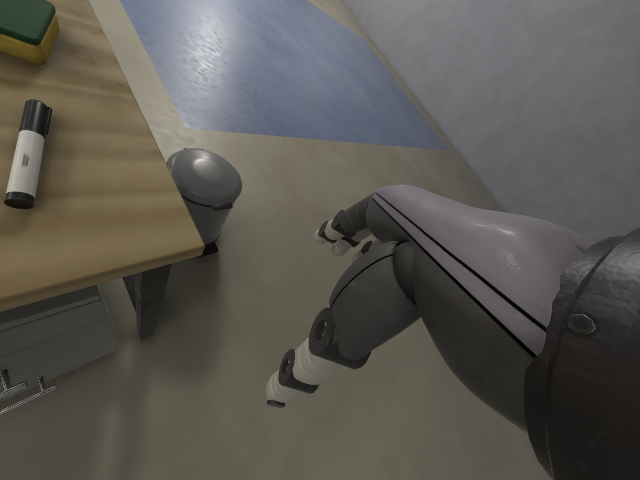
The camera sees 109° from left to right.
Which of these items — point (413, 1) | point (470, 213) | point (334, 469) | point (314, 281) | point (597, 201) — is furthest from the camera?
point (413, 1)

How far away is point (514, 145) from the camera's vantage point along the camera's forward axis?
489.9 centimetres

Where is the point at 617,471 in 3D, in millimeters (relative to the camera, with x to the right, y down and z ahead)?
(34, 26, 26)

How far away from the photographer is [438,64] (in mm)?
5443

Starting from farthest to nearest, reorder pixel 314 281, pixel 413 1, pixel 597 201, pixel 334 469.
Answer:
pixel 413 1
pixel 597 201
pixel 314 281
pixel 334 469

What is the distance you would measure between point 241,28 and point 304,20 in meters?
1.97

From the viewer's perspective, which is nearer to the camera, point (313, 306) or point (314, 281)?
point (313, 306)

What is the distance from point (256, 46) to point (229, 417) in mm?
2981

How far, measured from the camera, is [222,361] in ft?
2.92

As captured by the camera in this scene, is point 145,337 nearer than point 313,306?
Yes

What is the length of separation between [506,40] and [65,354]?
7.30m

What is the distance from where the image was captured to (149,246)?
0.867 ft

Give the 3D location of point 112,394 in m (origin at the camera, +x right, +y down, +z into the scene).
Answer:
(-0.628, 0.468, 0.695)

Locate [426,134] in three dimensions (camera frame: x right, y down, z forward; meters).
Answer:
(2.119, -2.099, 4.566)

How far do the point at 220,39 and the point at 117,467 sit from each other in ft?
8.99

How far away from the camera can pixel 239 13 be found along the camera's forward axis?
8.003 feet

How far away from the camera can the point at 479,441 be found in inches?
56.69

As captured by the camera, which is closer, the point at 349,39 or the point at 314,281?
the point at 314,281

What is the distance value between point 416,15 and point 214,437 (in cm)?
812.1

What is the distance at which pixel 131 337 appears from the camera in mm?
778

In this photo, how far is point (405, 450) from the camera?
113.6cm

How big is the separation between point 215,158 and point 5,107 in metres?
0.62

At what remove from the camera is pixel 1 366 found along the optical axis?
378 mm
